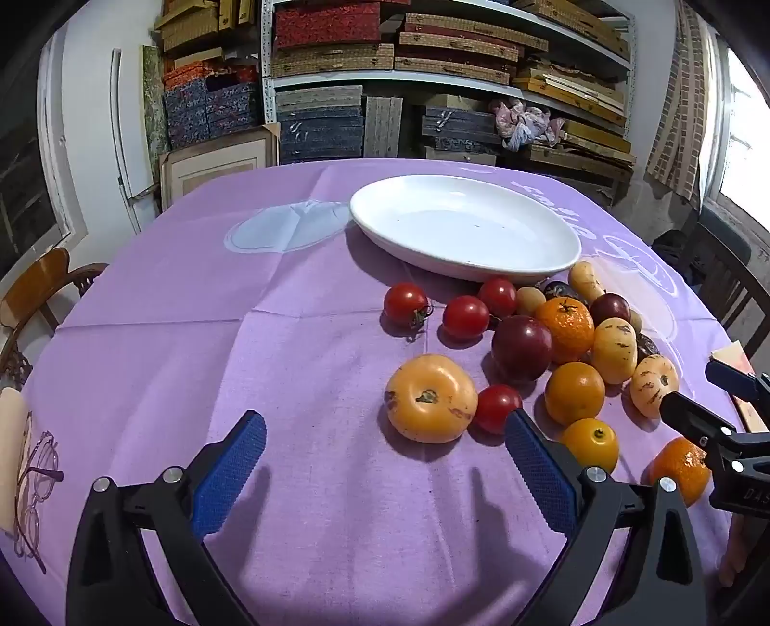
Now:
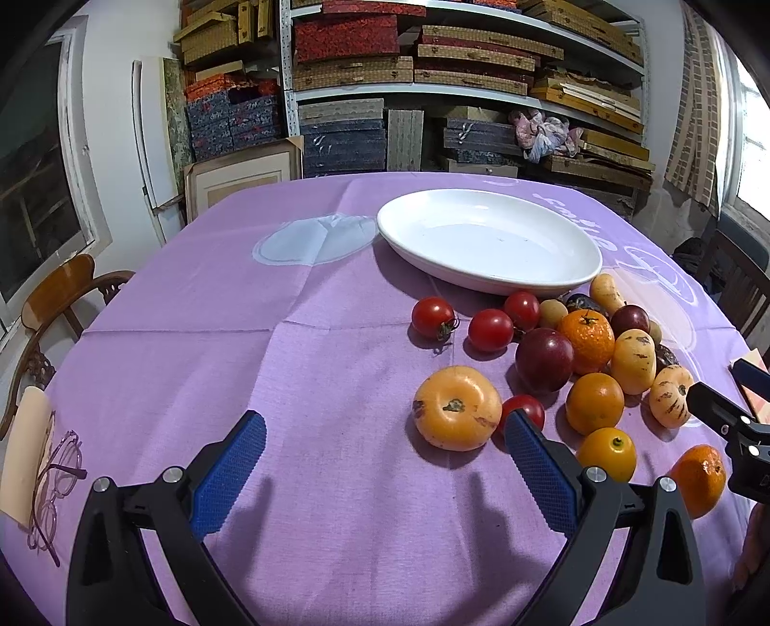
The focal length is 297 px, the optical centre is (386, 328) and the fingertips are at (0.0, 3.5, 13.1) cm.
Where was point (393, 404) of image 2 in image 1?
[365, 395]
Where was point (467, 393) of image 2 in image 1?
[440, 383]
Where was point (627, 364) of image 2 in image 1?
[607, 353]
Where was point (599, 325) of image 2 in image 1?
[578, 313]
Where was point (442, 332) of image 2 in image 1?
[415, 319]
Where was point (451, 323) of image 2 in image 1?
[424, 310]
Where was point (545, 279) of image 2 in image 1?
[522, 266]
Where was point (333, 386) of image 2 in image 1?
[304, 376]
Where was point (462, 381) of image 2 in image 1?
[436, 370]
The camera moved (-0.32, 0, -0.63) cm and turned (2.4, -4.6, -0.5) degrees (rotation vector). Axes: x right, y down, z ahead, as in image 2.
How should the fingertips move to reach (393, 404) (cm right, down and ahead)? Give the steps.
Match in image 1: (365, 395)
Lens distortion: small
Corrected for the turn = (365, 395) rotated by (-2.4, 4.6, 0.5) degrees = (388, 408)
Shift in x = 388 − 393 = -5 px, too small to triangulate
Estimated depth ≈ 17.4 cm
Right of the camera = (x − centre x) × depth ÷ focal length = (393 − 386) × 17.4 ÷ 297 = 0.4 cm
Down from the camera = (y − centre y) × depth ÷ focal length = (404 − 328) × 17.4 ÷ 297 = 4.5 cm
From the fingertips = (right, down, depth) − fingertips = (0.4, 4.5, 17.4) − (0.0, 3.5, 13.1) = (0.4, 1.0, 4.3) cm
Between the fingers? no
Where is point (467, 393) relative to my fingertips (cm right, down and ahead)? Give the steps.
Match in image 1: (440, 383)
Lens distortion: small
Corrected for the turn = (440, 383) rotated by (-2.4, 4.6, 0.5) degrees = (465, 398)
Shift in y = 398 − 393 = 5 px, too small to triangulate
Estimated depth ≈ 13.7 cm
Right of the camera ≈ 3.9 cm
Down from the camera ≈ 3.1 cm
From the fingertips = (right, down, depth) − fingertips = (3.9, 3.1, 13.7) − (0.0, 3.5, 13.1) = (3.9, -0.4, 0.6) cm
Between the fingers? maybe
